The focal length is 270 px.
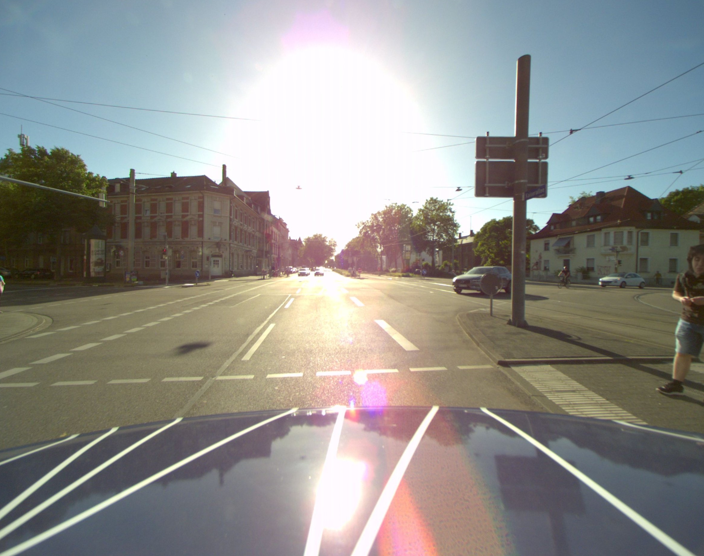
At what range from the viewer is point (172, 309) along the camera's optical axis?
10.8m

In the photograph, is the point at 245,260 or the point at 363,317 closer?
the point at 363,317

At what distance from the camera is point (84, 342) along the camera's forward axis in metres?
6.11

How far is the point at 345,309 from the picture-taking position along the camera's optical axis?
416 inches

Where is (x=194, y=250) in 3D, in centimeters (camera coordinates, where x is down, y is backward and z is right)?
(-355, -3465, -2052)

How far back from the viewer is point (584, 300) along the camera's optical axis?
1363 centimetres

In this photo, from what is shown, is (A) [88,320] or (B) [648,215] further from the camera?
(B) [648,215]

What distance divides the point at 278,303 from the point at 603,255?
44.8 meters

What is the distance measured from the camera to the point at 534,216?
5450 centimetres

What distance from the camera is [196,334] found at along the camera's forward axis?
6824 millimetres

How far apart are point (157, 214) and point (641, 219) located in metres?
63.1

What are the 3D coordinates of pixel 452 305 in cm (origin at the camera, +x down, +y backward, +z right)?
(111, -1129, 404)

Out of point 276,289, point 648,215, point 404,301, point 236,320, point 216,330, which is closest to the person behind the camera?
point 216,330

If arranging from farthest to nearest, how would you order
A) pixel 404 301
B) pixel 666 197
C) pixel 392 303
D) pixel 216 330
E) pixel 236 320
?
pixel 666 197 > pixel 404 301 > pixel 392 303 > pixel 236 320 > pixel 216 330

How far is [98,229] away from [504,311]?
3259cm

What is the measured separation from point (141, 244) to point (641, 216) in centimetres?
6630

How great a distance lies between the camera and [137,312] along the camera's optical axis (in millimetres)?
10168

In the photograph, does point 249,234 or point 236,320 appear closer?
point 236,320

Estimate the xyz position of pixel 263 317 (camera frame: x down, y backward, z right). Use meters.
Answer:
(1.32, -9.12, -3.00)

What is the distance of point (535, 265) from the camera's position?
161ft

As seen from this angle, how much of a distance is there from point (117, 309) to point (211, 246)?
84.9 feet

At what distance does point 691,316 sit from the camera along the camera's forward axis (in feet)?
9.91

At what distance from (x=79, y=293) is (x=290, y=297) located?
45.7 ft
